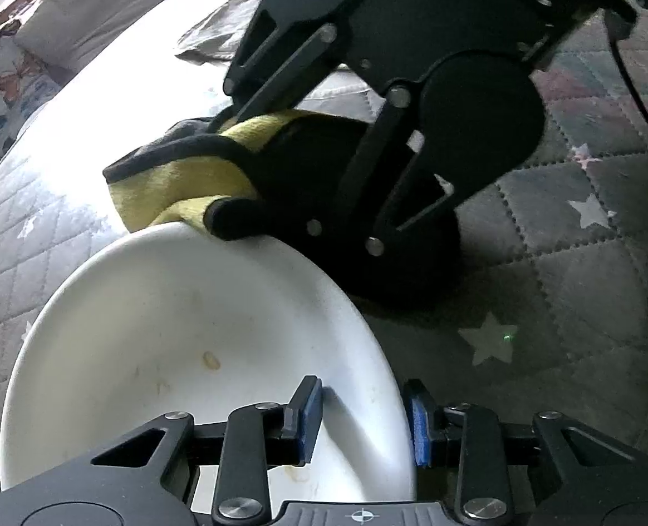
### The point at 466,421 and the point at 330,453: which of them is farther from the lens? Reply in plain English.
Looks like the point at 330,453.

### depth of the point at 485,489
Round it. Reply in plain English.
Around 6 cm.

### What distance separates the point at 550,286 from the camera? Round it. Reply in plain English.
17 cm.

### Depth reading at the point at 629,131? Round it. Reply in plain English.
19 cm, roughly.

